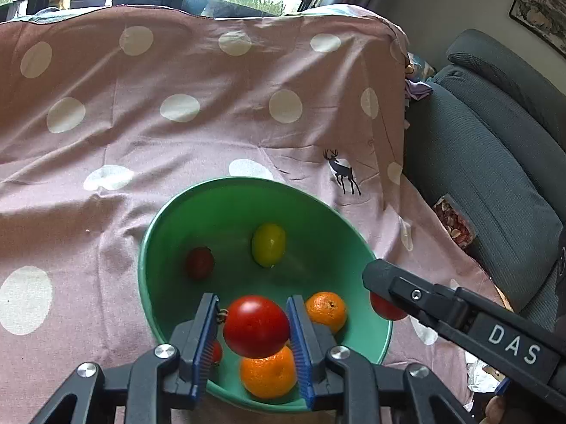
The way the red tomato located at column 256, row 326 must go, vertically in the frame, to land at the yellow-green fruit located at column 269, row 245 is up.
The side of the image the red tomato located at column 256, row 326 must move toward to reach the green bowl located at column 169, row 230 is the left.
Carrying the green bowl located at column 169, row 230 to the yellow-green fruit located at column 269, row 245 means a horizontal move to the right in the frame.
For the red tomato located at column 256, row 326 versus the green bowl located at column 169, row 230 in the camera frame, the vertical direction is down.
In terms of distance from the viewer, the red tomato located at column 256, row 326 is, compared with the yellow-green fruit located at column 269, row 245, closer.
Pushing the red tomato located at column 256, row 326 to the green bowl located at column 169, row 230 moves it, in depth from the camera, farther
